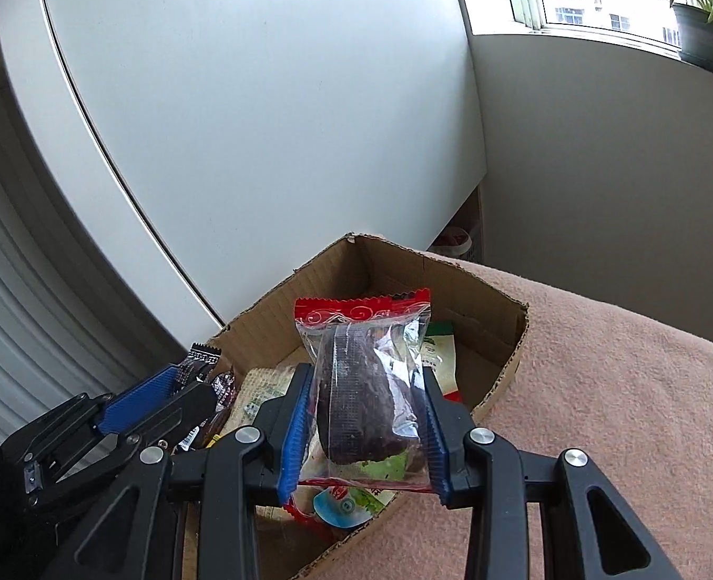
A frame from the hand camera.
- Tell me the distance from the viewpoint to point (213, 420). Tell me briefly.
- Approximately 7.4 in.
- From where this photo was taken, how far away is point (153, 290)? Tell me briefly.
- 8.3 in, roughly.
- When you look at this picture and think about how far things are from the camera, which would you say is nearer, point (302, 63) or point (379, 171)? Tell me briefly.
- Point (302, 63) sits closer.
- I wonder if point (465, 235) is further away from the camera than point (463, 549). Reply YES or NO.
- YES
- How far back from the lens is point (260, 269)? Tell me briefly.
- 11.6 in.
